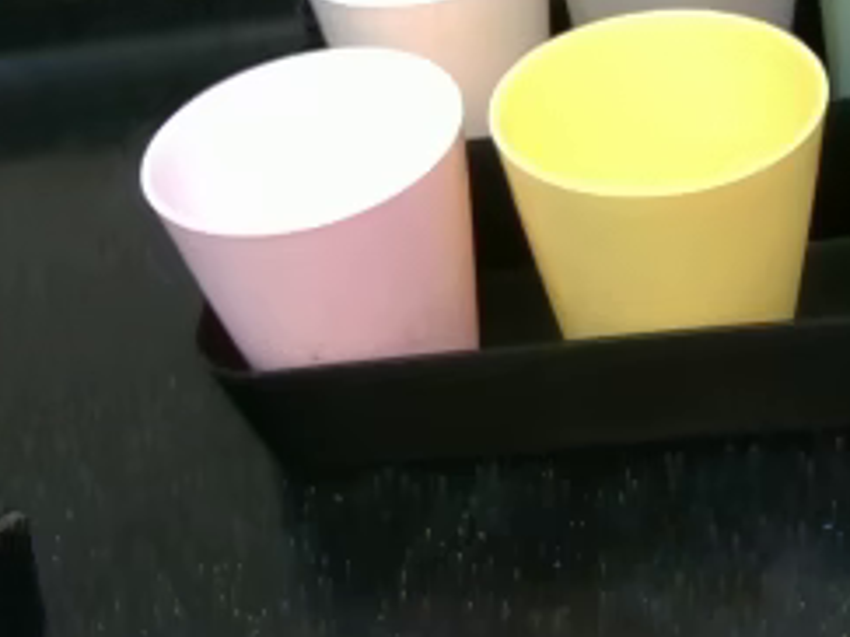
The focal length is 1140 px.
Am I right that the pink cup at pixel [306, 159] is wider than 0.04 meters? Write 1 for yes and 0 for no.
1
Depth estimate for the pink cup at pixel [306, 159], please. (Unit: metres)
Approximately 0.311 meters
Estimate the camera's range to the yellow cup at pixel [655, 117]. (Unit: metres)
Approximately 0.317 meters
